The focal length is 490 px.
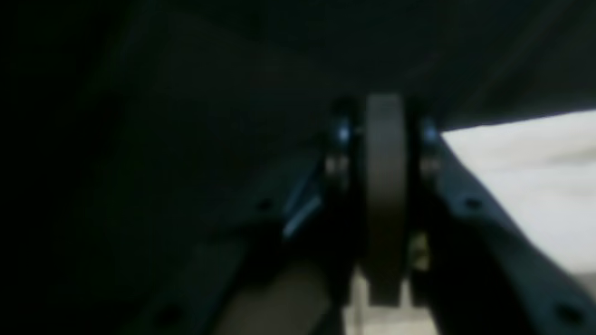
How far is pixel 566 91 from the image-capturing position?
203 millimetres

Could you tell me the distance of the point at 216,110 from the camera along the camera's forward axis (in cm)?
24.3

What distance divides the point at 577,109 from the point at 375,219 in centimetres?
15.5

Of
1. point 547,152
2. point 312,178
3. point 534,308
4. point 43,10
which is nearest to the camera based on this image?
point 534,308

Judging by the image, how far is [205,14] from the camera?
25.1 centimetres

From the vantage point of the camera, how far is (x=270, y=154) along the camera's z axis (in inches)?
9.18

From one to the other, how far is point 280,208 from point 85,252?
0.193 m

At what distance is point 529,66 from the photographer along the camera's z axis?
20.9cm

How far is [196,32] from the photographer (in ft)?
0.824

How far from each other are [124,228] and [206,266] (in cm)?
18.5

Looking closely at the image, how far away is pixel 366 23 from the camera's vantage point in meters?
0.230

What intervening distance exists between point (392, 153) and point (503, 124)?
0.134m

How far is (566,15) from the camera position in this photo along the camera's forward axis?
20.7cm

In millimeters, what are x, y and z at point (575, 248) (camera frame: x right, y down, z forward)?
(117, 35, 194)

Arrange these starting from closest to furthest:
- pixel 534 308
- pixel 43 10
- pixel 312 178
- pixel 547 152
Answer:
pixel 534 308 < pixel 312 178 < pixel 547 152 < pixel 43 10

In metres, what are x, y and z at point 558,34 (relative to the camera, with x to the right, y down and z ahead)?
(0.118, -0.060, 0.207)

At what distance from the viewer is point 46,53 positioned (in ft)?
0.884

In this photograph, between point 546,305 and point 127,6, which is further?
point 127,6

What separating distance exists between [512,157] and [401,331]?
8.9cm

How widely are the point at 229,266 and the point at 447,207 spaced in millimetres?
36

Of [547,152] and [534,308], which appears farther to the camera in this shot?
[547,152]

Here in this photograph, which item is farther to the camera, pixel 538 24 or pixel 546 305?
pixel 538 24

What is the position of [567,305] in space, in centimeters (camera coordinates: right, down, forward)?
(3.4, 1.8, 5.9)
